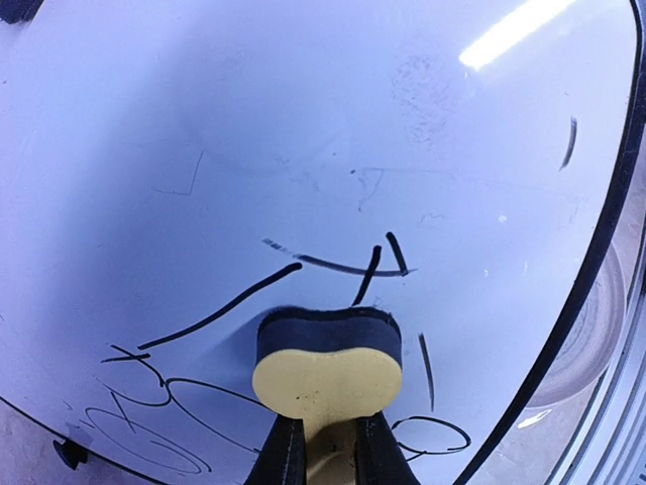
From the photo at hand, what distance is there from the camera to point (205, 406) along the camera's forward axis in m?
0.110

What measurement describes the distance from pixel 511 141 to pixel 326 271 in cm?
5.3

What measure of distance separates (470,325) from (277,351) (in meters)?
0.052

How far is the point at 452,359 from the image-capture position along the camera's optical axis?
3.71 inches

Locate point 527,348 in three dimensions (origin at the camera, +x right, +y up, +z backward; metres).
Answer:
(0.061, -0.031, -0.091)

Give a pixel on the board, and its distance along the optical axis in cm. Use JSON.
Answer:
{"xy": [303, 121], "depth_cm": 7.5}

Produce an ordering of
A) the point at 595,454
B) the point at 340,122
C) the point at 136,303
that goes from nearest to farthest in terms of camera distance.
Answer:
the point at 340,122 < the point at 136,303 < the point at 595,454

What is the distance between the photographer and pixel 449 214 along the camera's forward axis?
8.0 centimetres

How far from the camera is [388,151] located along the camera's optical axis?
76 mm

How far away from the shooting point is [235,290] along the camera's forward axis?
0.296 feet

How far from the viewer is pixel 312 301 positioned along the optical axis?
89 mm

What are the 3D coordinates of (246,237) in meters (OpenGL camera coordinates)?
(-0.019, 0.001, -0.085)

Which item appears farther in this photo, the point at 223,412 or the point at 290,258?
the point at 223,412

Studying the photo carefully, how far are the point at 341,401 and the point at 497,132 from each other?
0.072m

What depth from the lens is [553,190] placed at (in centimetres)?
7.0

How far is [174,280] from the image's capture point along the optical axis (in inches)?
3.59

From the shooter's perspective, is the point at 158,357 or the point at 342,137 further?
the point at 158,357

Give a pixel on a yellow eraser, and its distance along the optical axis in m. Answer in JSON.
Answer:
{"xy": [326, 372], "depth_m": 0.080}

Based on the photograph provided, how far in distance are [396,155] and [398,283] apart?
3.1cm
